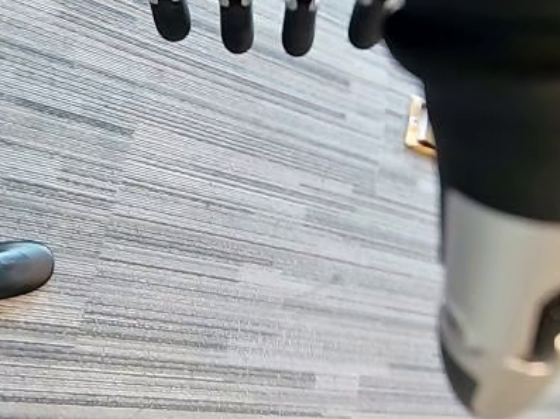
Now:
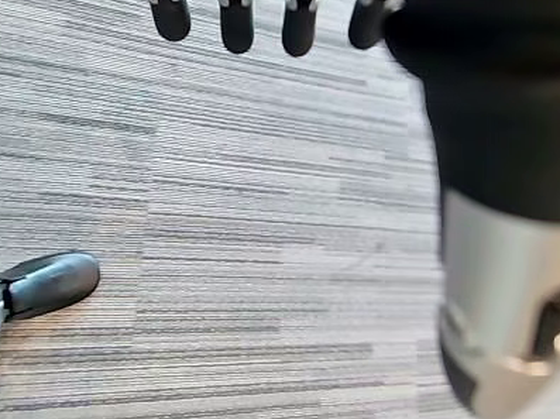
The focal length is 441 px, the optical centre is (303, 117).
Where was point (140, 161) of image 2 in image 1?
[112, 161]
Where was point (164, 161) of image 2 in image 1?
[136, 164]
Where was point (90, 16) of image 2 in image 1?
[85, 10]
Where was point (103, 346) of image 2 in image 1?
[45, 343]
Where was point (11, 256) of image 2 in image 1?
out of view
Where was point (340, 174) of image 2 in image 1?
[308, 201]
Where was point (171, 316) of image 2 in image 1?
[119, 321]
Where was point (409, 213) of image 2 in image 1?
[369, 249]
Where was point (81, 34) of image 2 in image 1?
[72, 26]
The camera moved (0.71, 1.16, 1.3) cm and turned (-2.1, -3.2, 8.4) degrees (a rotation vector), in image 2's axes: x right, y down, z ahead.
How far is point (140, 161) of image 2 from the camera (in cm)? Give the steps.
Match in image 1: (112, 161)
Lens distortion: small
With the camera's turn undone = (112, 161) rotated by (2.1, 3.2, -8.4) degrees = (148, 169)
Shift in x = 148 - 140 = 8 px, too small to triangulate
Depth: about 63.2 cm
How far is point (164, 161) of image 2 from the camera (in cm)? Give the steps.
Match in image 1: (136, 164)
Lens distortion: small
With the camera's turn undone = (136, 164) rotated by (2.1, 3.2, -8.4) degrees = (171, 169)
Shift in y = 169 - 161 = 8 px, too small to triangulate
Depth: about 63.0 cm
